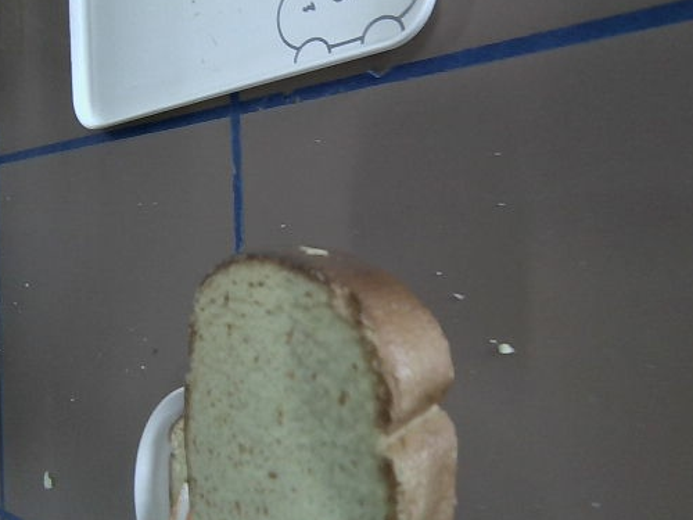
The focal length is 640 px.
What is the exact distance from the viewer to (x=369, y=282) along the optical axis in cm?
13.9

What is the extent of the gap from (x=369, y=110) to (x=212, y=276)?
0.835ft

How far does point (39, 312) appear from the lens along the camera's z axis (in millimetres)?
654

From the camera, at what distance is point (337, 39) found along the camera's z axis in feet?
1.30

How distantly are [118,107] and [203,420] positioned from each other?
455 mm

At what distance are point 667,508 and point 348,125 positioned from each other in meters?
0.26

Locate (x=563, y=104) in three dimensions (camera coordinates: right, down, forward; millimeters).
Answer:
(106, -76, 314)

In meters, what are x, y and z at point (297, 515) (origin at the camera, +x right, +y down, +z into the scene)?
(-0.011, 0.055, 0.141)

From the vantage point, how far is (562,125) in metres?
0.32

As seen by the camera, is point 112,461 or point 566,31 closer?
point 566,31

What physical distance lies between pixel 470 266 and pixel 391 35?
0.469ft

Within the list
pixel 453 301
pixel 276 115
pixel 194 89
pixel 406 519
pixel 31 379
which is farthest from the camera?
pixel 31 379

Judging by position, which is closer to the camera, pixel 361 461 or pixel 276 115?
pixel 361 461

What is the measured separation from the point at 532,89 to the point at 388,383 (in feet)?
0.79

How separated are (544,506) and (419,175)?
18.7 cm

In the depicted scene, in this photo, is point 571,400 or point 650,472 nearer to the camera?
point 650,472

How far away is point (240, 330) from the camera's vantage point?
5.85 inches

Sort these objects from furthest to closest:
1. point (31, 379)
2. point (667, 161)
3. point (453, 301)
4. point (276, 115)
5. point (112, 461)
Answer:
point (31, 379)
point (112, 461)
point (276, 115)
point (453, 301)
point (667, 161)

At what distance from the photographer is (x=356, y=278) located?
0.456 ft

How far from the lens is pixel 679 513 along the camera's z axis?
0.29 m

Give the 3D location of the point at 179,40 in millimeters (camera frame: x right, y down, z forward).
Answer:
(-131, -171, 495)

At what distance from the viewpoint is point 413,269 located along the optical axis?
1.218ft

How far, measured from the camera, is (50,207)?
63.3 cm
